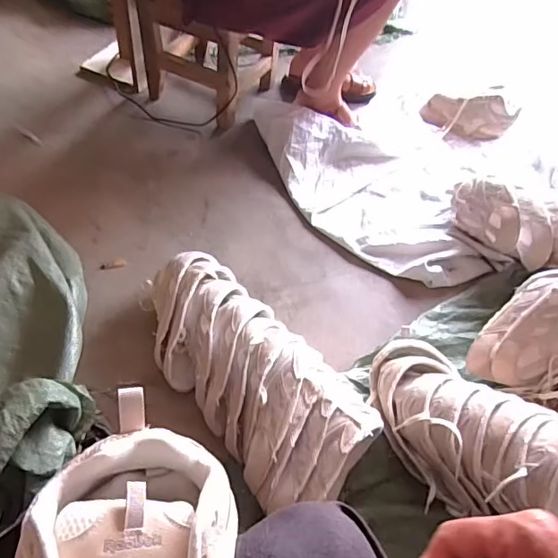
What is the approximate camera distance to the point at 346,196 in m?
1.23

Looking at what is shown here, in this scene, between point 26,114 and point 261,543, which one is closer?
point 261,543

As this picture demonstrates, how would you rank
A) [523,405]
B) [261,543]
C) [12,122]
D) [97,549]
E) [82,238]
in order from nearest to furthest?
[97,549] → [261,543] → [523,405] → [82,238] → [12,122]

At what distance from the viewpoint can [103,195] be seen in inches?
44.54

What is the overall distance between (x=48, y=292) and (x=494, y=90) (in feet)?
4.12

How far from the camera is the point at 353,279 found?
3.556 feet

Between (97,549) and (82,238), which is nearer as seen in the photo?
(97,549)

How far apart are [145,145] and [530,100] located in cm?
136.1

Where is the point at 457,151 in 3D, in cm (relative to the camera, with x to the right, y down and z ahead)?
(48.5, -34.6, 140.1)

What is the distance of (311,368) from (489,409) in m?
0.26

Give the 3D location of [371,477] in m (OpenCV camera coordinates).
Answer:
(0.145, 0.314, 0.787)

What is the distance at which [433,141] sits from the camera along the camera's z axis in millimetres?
1418

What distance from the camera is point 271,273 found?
106.2cm

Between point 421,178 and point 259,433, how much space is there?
32.56 inches

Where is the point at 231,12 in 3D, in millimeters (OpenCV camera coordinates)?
(-103, -572, 1090)

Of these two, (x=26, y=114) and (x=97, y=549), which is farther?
(x=26, y=114)

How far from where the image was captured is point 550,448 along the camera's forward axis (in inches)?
25.40

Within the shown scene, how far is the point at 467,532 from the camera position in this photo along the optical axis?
270 mm

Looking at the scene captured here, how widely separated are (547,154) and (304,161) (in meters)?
0.71

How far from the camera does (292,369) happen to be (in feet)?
2.50

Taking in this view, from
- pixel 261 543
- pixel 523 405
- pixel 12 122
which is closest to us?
pixel 261 543

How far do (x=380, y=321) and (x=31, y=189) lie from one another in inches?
32.28

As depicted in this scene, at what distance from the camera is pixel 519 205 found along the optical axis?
105.8 centimetres
